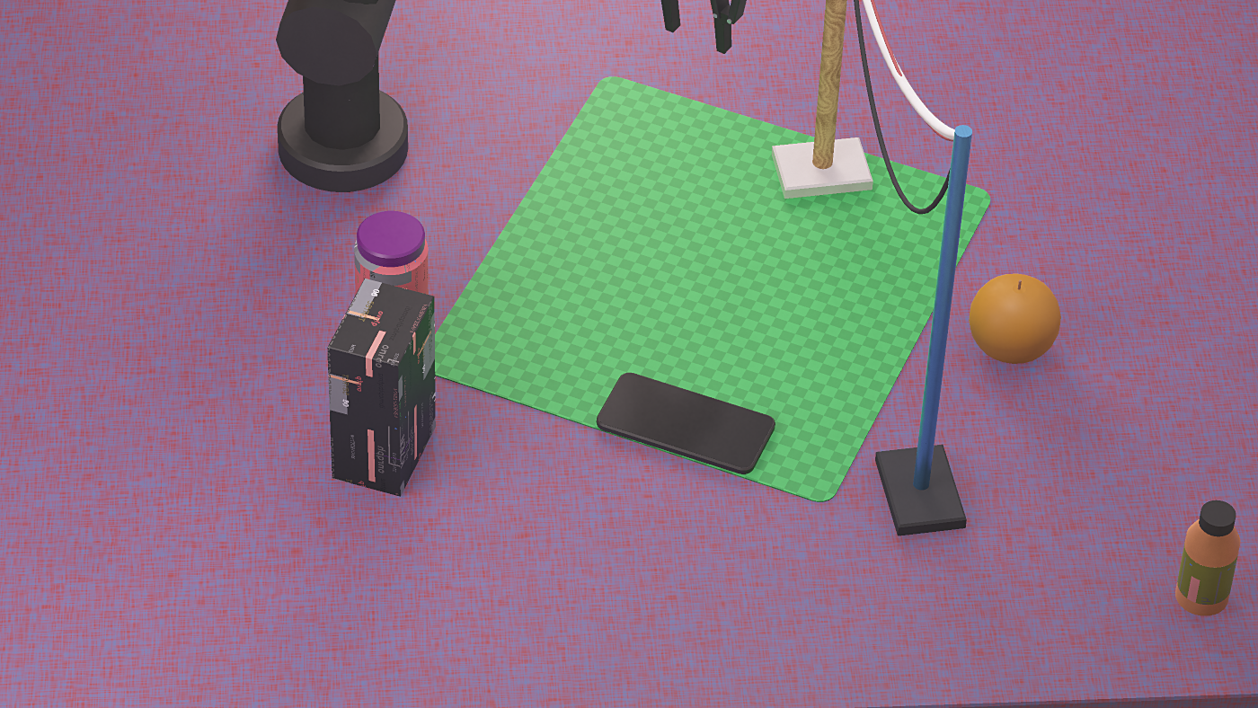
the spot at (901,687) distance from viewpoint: 3.4 m
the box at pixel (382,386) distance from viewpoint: 3.5 m
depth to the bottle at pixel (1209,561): 3.4 m
